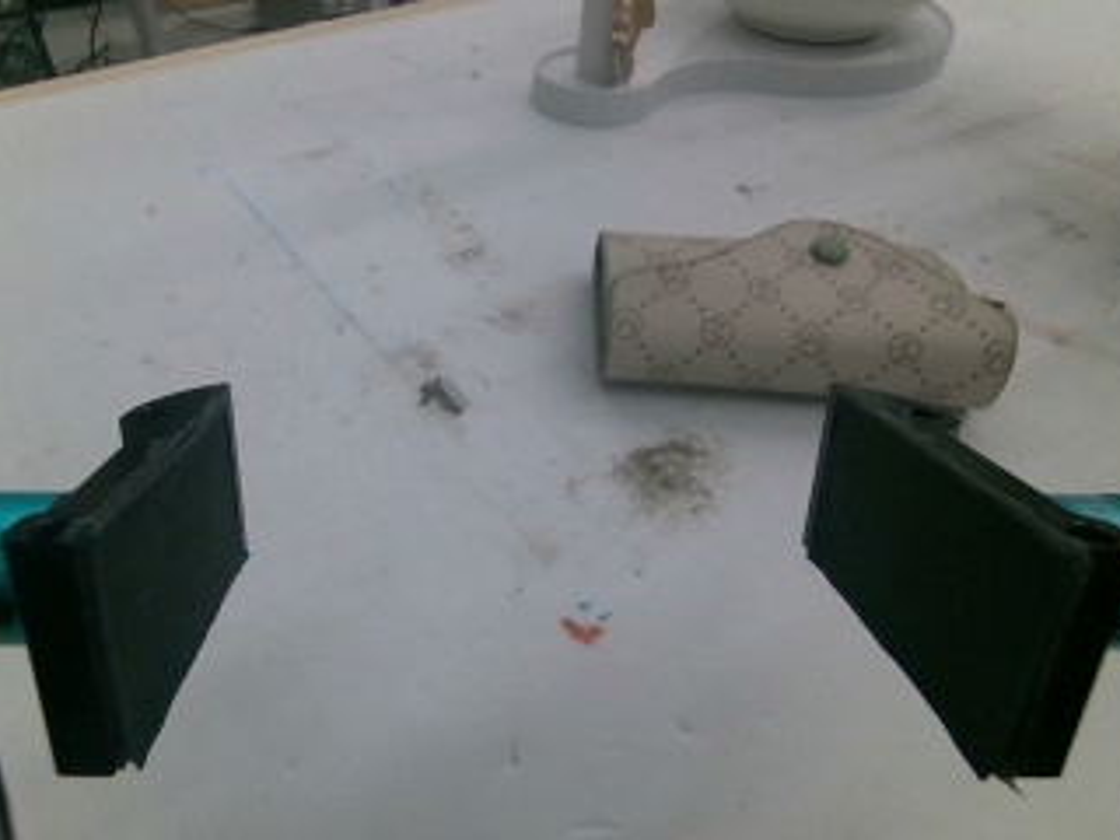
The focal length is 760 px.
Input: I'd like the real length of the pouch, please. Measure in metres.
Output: 0.11 m.
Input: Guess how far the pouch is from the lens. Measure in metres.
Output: 0.20 m.
